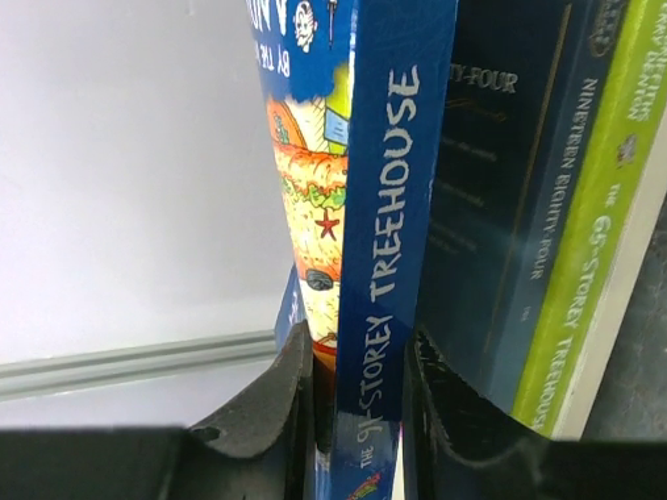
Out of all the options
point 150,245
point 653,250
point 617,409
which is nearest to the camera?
point 653,250

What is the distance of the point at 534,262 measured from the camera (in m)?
0.168

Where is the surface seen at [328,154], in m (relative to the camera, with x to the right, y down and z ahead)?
(-0.001, -0.017, 0.093)

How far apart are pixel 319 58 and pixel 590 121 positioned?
105mm

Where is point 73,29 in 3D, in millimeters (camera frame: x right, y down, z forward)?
(-205, -174, 429)

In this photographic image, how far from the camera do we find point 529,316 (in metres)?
0.178

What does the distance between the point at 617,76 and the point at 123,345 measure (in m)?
0.615

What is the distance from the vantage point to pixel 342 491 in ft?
0.424

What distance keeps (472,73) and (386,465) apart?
12.5 centimetres

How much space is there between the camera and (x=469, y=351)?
188mm

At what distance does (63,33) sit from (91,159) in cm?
11.0

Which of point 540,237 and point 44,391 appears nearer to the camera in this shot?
point 540,237

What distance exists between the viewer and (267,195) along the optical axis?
58.0 cm

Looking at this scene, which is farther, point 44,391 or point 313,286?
point 44,391

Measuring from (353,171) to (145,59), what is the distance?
0.428 m

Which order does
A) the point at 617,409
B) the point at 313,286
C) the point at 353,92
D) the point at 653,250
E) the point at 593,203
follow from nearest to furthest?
the point at 353,92, the point at 313,286, the point at 593,203, the point at 653,250, the point at 617,409

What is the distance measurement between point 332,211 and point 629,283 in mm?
145

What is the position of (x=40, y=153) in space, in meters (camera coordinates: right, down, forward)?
(-0.257, -0.085, 0.475)

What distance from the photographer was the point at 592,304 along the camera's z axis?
0.184 metres

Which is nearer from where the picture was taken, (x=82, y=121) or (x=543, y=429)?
(x=543, y=429)

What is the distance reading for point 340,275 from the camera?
103 millimetres

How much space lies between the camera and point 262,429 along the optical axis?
7.7cm

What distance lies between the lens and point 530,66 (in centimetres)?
15.2
